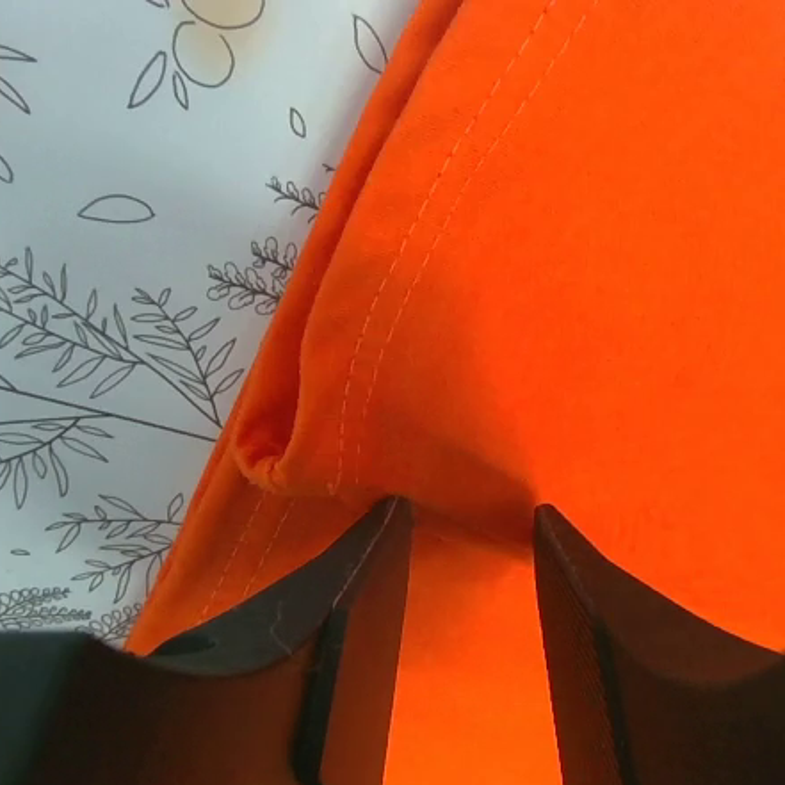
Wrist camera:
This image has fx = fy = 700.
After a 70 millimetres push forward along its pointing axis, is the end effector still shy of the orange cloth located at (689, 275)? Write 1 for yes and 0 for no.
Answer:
0
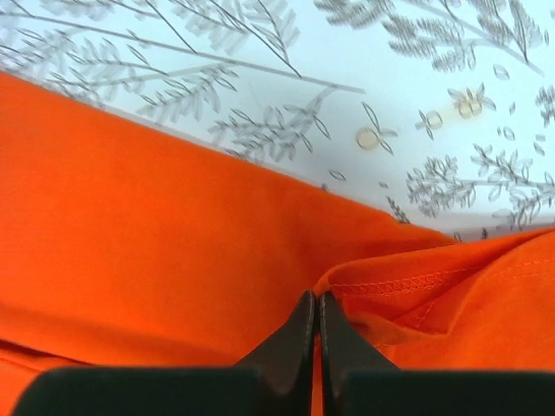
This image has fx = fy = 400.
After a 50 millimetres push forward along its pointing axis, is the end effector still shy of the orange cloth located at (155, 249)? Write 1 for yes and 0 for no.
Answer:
0
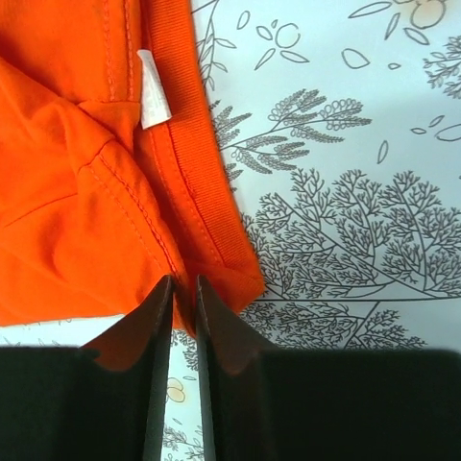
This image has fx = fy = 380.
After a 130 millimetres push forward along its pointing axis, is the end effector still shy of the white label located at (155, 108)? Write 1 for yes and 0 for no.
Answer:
0
